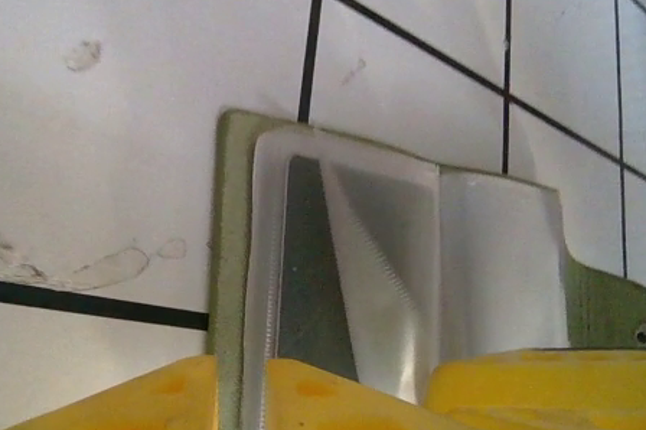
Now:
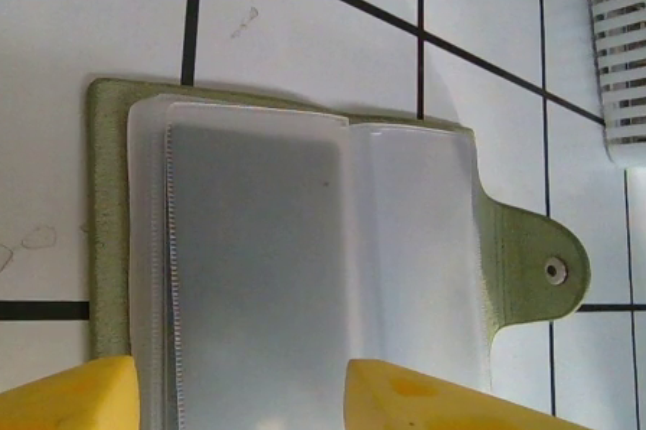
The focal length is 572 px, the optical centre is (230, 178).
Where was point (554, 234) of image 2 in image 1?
[645, 301]
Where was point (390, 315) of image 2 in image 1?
hidden
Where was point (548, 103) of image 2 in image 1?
[625, 172]
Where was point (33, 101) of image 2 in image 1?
[176, 125]
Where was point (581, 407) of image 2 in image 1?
out of view
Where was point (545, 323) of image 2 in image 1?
hidden
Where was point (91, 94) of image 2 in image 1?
[224, 123]
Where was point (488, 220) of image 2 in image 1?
[573, 281]
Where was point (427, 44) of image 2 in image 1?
[512, 105]
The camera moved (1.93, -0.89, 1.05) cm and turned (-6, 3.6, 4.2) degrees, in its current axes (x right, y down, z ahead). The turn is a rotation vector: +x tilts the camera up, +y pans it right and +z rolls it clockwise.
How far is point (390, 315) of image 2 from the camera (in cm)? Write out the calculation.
In image 1: hidden, so can't triangulate
Depth by eye ≈ 16.8 cm
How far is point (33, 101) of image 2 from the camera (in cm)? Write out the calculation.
In image 1: (176, 125)
Lens distortion: small
Without the rotation = (176, 125) rotated by (6, -3.6, -4.2) degrees = (132, 69)
Shift in x = 132 - 33 = 99 px
Pixels from centre = 132 - 230 = -98 px
Depth = (focal length · move right - pixels from centre · move ahead) / shift = (572 · 1.93 - (-98) · 1.05) / 99 = (1103.96 - (-102.9)) / 99 = 1206.86 / 99 = 12.2 cm
